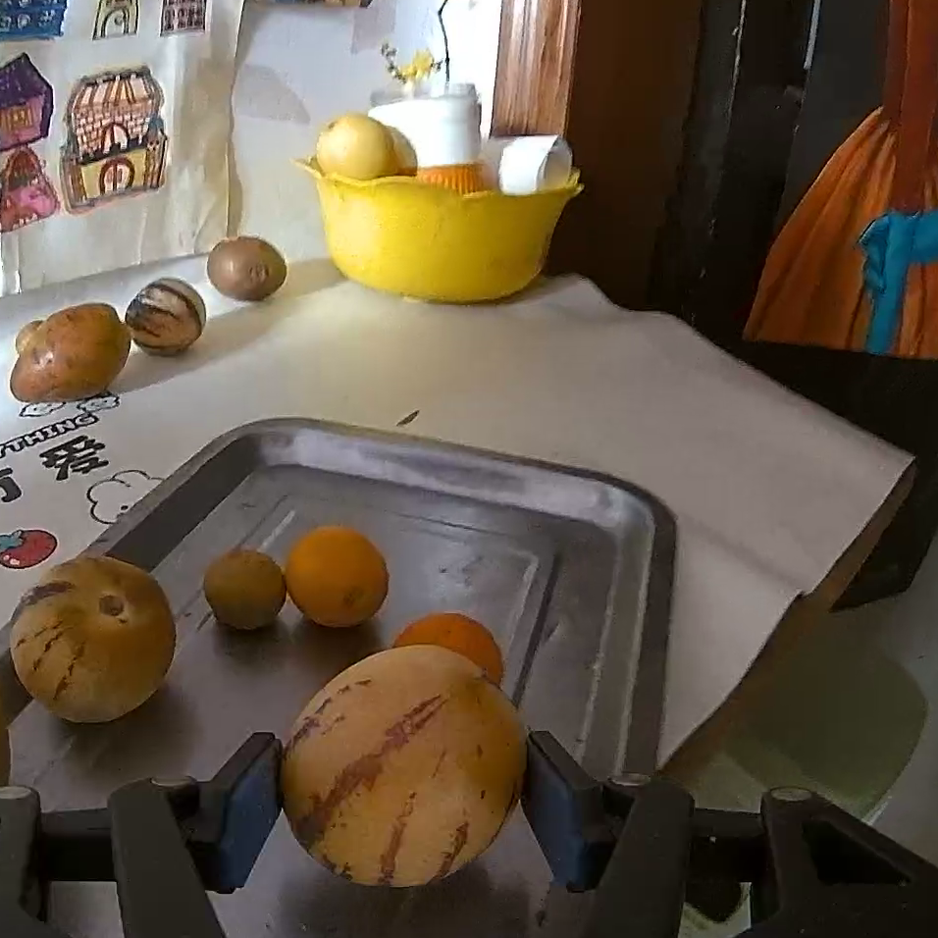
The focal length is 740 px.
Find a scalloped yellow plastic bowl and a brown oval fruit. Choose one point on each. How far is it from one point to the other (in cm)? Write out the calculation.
Scalloped yellow plastic bowl: at (401, 235), depth ≈ 46.0 cm
Brown oval fruit: at (401, 776), depth ≈ 12.1 cm
Difference in the image plane ≈ 26.1 cm
Depth difference = 46.0 − 12.1 = 33.9 cm
Straight-line distance = √(difference in the image plane² + depth difference²) = √(26.1² + 33.9²) = 42.8 cm
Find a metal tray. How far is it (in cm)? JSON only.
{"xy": [559, 558], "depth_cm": 28.2}
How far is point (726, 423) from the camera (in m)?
0.403
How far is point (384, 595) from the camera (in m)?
0.239
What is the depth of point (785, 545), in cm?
31.1
